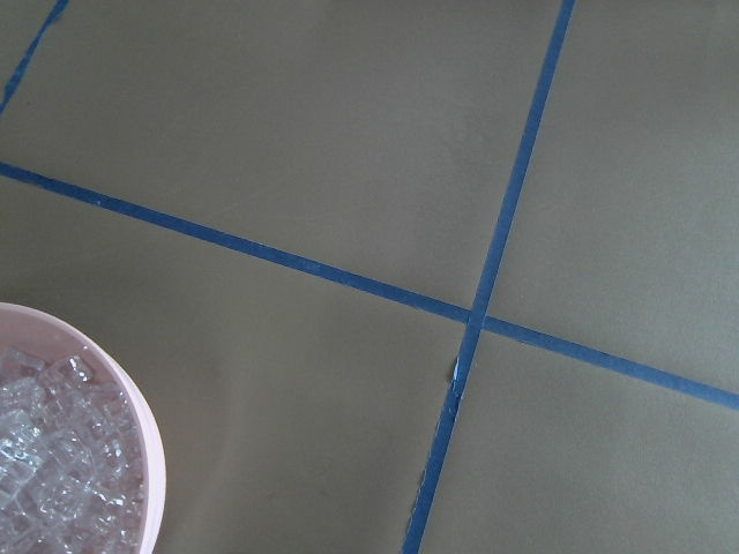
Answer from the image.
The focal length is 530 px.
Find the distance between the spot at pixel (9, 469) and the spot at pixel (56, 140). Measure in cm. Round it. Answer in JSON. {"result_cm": 25}
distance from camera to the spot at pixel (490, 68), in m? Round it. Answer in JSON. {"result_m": 0.42}
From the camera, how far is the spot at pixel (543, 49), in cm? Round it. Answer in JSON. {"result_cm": 43}
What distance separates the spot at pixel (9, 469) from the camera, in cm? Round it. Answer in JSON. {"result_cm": 30}
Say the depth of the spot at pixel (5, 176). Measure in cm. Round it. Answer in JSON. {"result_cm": 40}
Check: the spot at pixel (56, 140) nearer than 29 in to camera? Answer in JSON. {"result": true}
